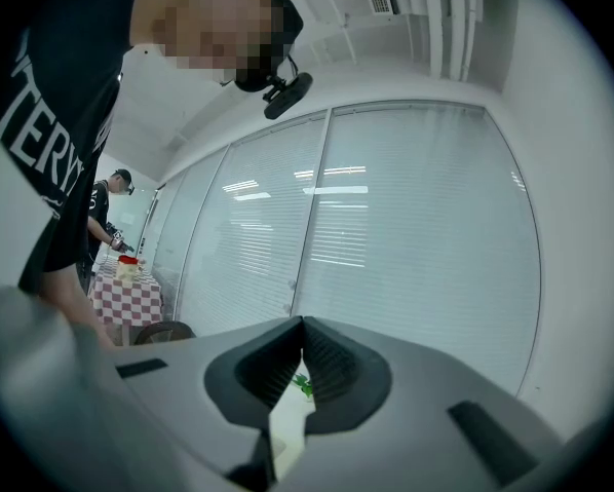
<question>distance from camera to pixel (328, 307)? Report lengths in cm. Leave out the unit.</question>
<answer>60.2</answer>
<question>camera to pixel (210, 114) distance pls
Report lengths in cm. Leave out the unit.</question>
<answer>170.2</answer>
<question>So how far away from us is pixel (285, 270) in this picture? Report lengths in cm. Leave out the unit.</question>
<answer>71.4</answer>
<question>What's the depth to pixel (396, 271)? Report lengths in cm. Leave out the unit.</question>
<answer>53.0</answer>
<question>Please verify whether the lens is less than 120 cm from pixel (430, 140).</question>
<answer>Yep</answer>
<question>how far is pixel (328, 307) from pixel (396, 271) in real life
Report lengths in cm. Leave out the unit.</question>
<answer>30.0</answer>
